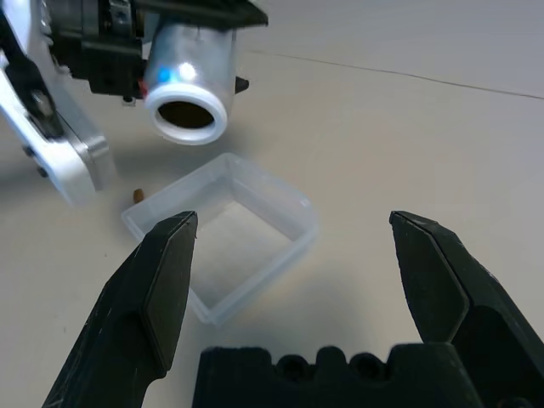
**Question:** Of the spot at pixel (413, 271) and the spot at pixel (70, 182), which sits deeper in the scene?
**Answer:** spot at pixel (70, 182)

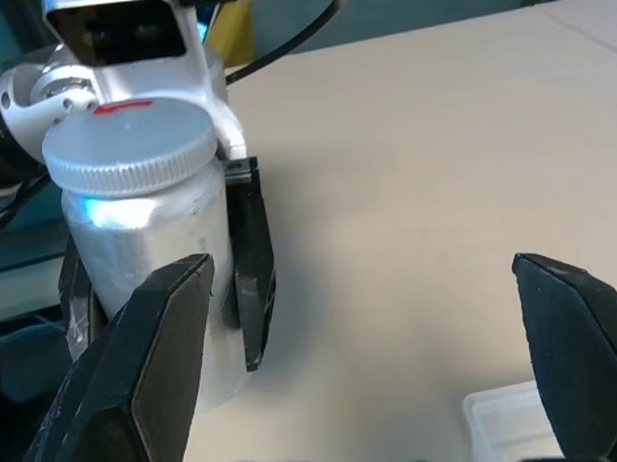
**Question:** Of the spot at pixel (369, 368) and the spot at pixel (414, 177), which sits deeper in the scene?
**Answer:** spot at pixel (414, 177)

